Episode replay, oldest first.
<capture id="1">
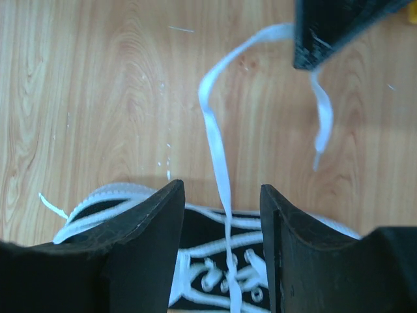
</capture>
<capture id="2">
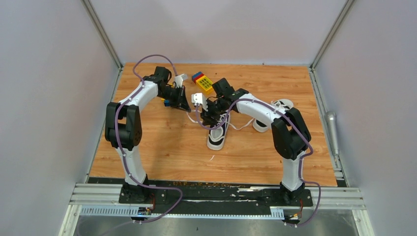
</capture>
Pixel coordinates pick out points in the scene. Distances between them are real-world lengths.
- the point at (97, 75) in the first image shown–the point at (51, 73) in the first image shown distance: 1.6 inches
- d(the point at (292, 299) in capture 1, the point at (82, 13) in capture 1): 11.3 inches
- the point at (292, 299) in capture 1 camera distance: 2.6 inches
